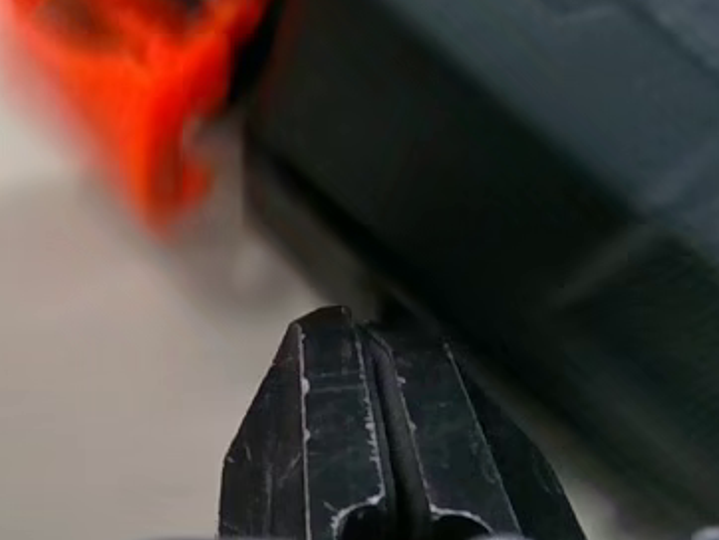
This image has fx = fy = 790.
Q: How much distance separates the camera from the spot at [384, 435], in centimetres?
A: 6.8 cm.
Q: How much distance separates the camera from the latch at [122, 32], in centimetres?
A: 7.9 cm.
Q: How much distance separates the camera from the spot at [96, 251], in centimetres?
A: 11.2 cm.
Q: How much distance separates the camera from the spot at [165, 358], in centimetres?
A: 10.7 cm.
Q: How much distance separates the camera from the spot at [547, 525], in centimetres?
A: 6.1 cm.
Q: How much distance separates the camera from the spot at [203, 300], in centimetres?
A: 11.1 cm.
